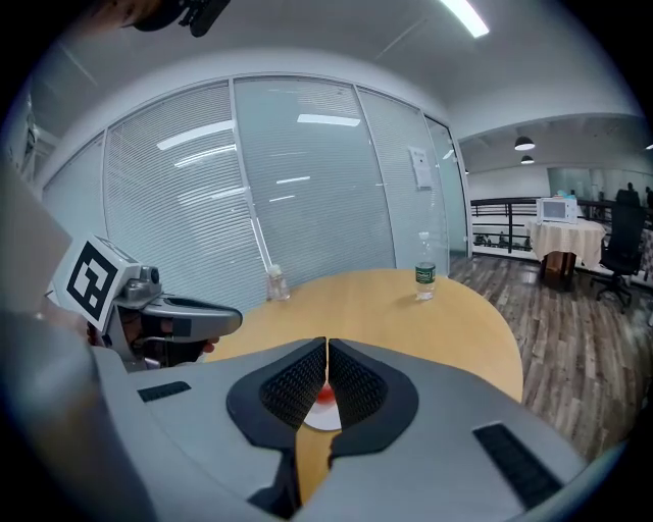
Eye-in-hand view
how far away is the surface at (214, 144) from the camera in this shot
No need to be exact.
69 cm.

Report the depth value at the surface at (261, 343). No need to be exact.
46 cm.

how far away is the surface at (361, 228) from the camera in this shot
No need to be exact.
119 cm.

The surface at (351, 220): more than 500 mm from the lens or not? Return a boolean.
True

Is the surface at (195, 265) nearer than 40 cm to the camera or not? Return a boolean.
False

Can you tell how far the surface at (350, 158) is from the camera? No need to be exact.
106 cm.

